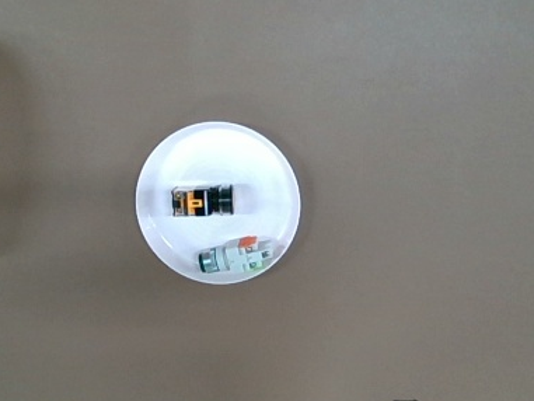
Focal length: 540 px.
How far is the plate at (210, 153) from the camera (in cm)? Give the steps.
Actual size ≈ 18.4 cm
Edges: (136, 203), (300, 203)
Size in pixels = 300 - 136 = 164 px
Depth = focal length * actual size / size in pixels = 540 * 18.4 / 164 = 60.6 cm
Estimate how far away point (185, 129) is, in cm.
59.0
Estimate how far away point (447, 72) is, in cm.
57.6
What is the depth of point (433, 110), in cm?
58.6
